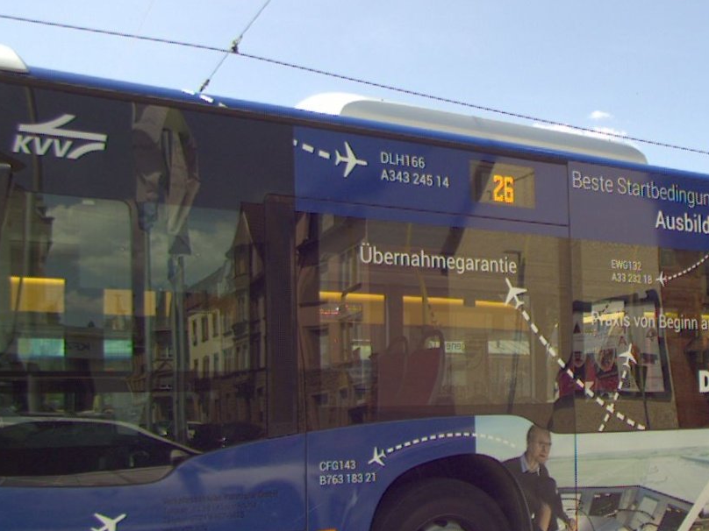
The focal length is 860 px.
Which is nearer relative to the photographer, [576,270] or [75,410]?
[75,410]

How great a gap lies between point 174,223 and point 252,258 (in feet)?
1.34

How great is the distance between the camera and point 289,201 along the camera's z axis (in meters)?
4.48

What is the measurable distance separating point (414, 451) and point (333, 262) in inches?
106

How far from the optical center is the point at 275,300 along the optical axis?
439 cm

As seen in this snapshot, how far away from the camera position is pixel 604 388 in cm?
511

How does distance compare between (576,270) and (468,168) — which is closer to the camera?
(468,168)

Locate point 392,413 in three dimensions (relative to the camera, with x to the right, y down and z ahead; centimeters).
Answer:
(21, 75, 453)

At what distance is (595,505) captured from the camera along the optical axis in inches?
198

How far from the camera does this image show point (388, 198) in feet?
15.3

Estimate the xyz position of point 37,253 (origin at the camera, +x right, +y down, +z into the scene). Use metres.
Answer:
(-2.15, -0.06, 6.27)

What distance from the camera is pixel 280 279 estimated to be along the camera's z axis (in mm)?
4342

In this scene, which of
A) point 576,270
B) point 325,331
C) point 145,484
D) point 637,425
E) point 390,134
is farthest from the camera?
point 576,270

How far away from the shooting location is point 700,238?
5.67 meters

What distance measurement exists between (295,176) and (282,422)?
1.20 meters

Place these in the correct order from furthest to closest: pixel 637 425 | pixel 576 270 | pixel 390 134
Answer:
1. pixel 576 270
2. pixel 637 425
3. pixel 390 134

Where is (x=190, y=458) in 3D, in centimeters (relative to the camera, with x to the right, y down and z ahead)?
(-76, 88, 410)

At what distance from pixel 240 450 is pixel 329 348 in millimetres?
2300

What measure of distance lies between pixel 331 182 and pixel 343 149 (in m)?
0.21

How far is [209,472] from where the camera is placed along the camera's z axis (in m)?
4.09

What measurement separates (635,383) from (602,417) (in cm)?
258

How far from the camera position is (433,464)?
538cm

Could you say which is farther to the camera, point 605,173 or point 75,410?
point 605,173
